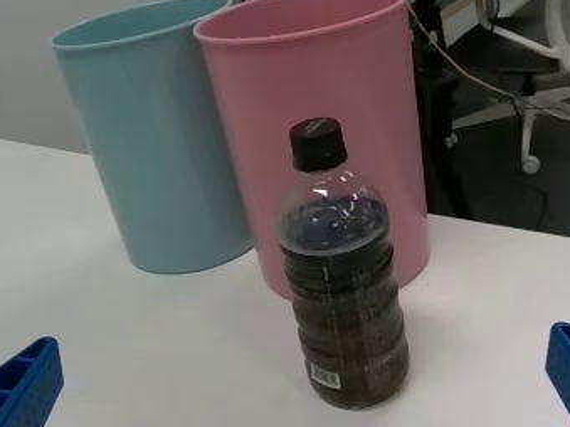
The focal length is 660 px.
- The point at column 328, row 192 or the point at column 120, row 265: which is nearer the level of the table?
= point at column 120, row 265
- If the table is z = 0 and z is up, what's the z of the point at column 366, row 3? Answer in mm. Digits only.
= 201
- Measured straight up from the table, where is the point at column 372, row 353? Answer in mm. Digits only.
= 42
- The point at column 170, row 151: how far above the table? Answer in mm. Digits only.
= 119
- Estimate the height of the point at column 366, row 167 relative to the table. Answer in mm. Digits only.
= 112
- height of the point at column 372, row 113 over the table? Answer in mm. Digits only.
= 150
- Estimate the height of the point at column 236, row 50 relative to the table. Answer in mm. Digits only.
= 211
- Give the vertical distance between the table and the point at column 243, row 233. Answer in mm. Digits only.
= 17
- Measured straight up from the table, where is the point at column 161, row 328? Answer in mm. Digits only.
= 0
